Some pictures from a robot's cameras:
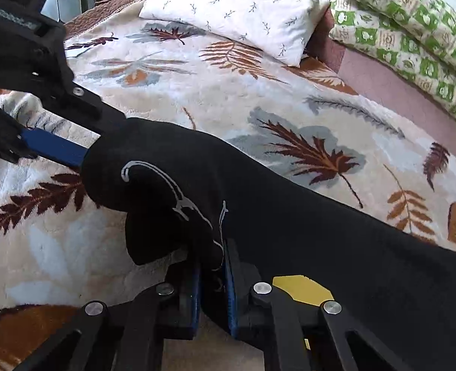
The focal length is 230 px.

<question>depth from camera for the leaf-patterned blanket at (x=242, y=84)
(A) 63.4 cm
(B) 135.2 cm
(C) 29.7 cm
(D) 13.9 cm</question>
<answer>C</answer>
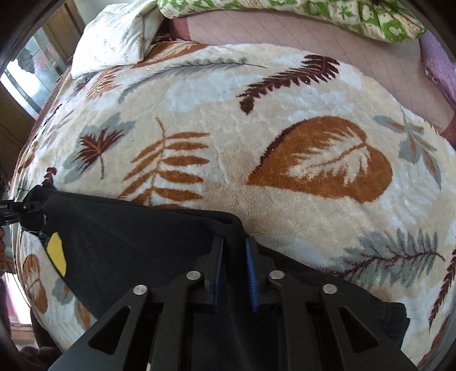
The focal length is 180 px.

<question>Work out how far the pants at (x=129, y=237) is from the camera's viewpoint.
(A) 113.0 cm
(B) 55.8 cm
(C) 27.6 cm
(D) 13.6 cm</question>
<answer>D</answer>
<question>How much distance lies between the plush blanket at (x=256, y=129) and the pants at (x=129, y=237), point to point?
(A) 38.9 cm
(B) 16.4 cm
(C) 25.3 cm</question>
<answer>B</answer>
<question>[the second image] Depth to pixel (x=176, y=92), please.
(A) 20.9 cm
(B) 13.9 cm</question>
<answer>A</answer>
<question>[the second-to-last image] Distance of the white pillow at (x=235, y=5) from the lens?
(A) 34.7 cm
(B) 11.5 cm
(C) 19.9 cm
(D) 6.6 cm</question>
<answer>A</answer>
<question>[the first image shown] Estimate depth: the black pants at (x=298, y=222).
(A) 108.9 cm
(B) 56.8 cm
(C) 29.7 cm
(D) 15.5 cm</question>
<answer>D</answer>
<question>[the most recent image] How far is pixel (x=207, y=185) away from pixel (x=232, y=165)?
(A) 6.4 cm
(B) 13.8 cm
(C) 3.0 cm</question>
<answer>C</answer>
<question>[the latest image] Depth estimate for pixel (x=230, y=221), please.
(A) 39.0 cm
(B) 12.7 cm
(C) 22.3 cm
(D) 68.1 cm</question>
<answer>B</answer>
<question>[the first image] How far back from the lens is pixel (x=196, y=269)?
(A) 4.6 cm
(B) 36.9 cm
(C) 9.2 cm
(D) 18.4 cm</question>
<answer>C</answer>
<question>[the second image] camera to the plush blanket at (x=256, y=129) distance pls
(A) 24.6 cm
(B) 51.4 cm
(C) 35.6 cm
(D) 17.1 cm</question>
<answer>D</answer>
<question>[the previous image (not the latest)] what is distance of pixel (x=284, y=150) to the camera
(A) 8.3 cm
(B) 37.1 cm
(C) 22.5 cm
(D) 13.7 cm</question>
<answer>C</answer>
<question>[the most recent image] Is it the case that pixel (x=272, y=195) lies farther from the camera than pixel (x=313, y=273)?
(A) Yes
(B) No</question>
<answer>A</answer>
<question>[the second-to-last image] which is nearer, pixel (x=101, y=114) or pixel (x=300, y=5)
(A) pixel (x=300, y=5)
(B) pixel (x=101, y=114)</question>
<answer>B</answer>
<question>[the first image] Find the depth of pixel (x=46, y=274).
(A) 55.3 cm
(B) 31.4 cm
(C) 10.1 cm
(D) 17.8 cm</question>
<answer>C</answer>
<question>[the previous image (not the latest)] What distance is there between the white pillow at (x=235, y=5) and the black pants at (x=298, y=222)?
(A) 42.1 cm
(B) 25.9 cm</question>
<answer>A</answer>
